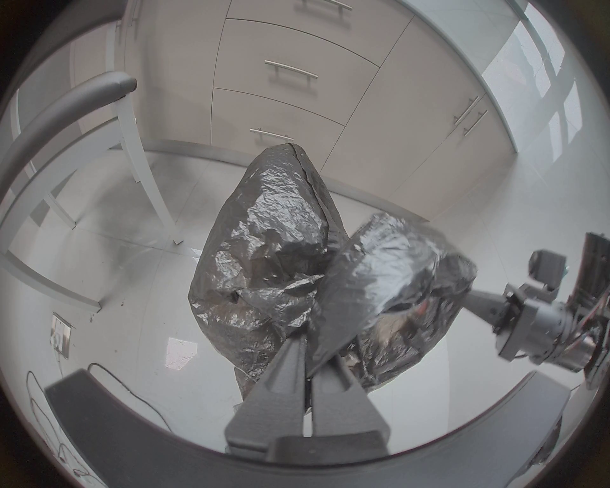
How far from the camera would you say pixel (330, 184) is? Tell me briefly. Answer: I'd estimate 76.2 cm.
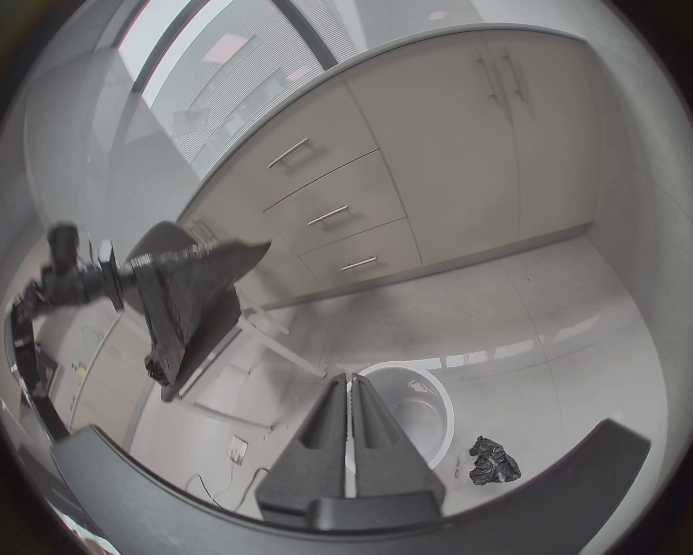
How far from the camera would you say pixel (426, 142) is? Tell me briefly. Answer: I'd estimate 39.6 cm.
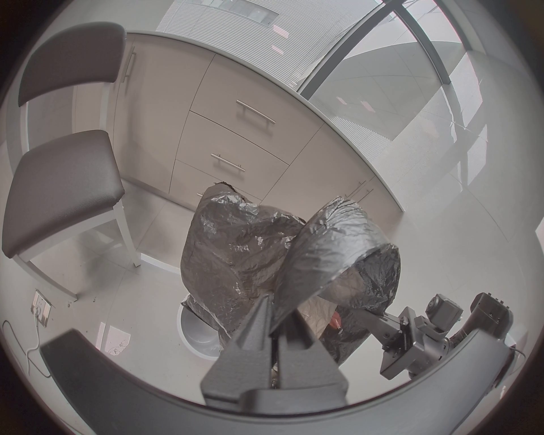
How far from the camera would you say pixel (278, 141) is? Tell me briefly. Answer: I'd estimate 52.1 cm.
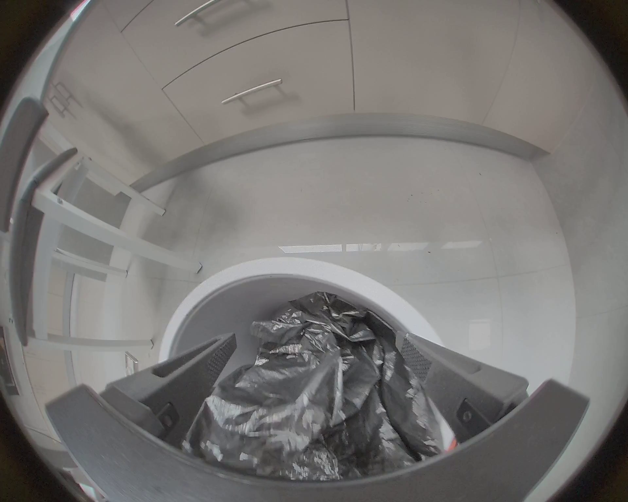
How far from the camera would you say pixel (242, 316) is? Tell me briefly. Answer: I'd estimate 15.8 cm.
